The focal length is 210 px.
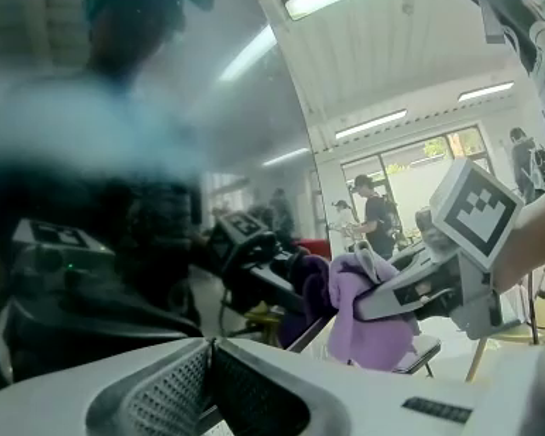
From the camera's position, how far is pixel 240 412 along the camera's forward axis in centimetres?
7.1

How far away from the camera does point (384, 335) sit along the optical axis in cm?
20.4

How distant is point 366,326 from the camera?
0.21 meters

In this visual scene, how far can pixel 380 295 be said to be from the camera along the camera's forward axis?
0.682ft

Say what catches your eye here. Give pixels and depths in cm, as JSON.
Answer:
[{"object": "cloth", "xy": [372, 340], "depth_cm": 20.4}]
